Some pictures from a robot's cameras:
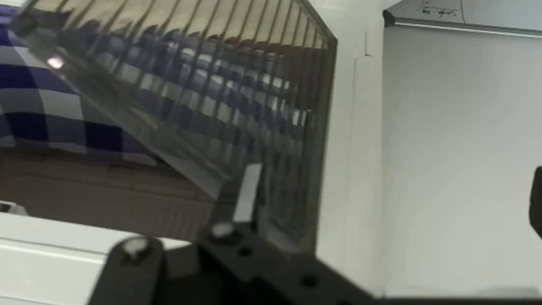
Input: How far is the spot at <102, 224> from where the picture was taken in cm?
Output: around 60.8 cm
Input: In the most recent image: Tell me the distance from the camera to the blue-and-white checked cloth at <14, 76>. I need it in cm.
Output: around 50.2 cm
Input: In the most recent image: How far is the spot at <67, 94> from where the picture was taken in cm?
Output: around 52.5 cm
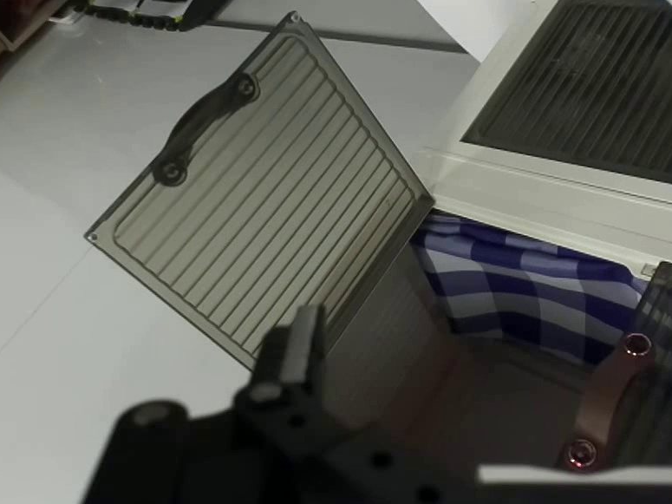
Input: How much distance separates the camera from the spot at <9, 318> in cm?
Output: around 121.7 cm
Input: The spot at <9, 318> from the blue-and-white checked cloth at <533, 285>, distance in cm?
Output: around 102.9 cm
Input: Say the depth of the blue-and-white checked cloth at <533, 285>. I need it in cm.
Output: around 54.0 cm
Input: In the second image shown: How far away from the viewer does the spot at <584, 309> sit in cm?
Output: around 52.6 cm
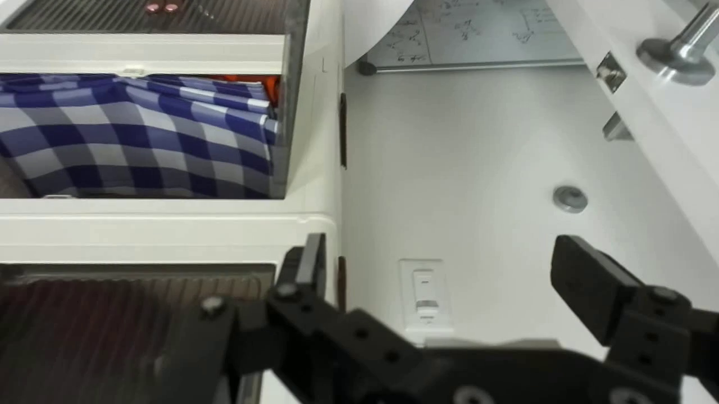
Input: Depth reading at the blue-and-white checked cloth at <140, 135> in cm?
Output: around 54.7 cm
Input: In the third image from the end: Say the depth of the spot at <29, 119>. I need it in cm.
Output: around 56.1 cm
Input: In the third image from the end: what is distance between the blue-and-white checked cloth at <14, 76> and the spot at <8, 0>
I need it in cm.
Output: around 9.6 cm
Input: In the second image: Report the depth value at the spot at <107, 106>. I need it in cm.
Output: around 155.7 cm
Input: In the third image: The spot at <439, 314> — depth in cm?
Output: around 63.3 cm
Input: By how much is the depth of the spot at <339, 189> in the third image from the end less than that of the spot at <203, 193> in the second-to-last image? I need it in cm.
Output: 11.6 cm
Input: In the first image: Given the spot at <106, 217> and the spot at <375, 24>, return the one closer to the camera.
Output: the spot at <375, 24>
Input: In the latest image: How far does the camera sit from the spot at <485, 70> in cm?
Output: around 101.0 cm
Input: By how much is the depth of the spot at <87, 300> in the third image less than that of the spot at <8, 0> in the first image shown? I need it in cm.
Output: 14.2 cm
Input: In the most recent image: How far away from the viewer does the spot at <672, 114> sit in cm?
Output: around 48.2 cm
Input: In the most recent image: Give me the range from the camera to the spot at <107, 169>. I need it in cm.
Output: around 59.3 cm
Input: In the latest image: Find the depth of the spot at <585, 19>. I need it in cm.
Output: around 60.5 cm
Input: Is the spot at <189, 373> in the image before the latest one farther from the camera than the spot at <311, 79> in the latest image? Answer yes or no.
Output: yes
